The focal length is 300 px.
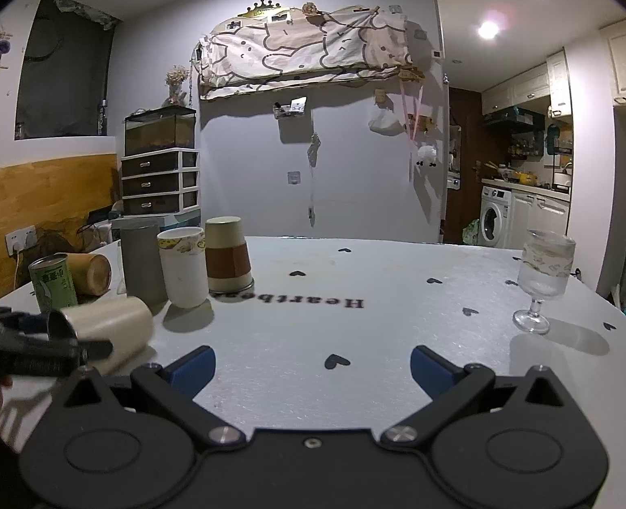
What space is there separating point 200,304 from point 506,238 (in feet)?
9.160

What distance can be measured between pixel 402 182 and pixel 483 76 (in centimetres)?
222.9

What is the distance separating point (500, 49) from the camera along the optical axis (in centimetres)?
158.0

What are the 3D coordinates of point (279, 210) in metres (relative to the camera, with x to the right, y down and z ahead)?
(-0.153, -0.204, 1.374)

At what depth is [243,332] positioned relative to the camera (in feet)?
1.097

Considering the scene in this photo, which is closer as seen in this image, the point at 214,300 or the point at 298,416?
the point at 298,416

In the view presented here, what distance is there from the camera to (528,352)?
0.878 feet

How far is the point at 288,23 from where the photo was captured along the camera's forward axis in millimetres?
1093

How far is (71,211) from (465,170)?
11.741 ft

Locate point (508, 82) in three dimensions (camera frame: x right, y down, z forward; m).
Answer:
(1.891, -1.717, 2.134)

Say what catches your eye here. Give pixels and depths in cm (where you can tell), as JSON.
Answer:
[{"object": "white table", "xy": [390, 284], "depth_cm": 47.3}, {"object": "grey tumbler", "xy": [143, 262], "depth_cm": 38.1}, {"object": "inverted brown-sleeved cup", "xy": [228, 256], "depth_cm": 43.1}, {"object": "green can", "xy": [54, 284]}, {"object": "white paper cup", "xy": [183, 266], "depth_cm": 36.0}, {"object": "stemmed glass", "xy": [542, 276]}]

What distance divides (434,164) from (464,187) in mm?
2305

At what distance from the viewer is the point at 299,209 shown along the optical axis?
1361 mm

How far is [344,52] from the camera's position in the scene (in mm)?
1096

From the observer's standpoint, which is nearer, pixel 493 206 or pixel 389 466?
pixel 389 466

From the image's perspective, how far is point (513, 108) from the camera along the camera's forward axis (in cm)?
218.4

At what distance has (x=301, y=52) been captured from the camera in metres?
1.120
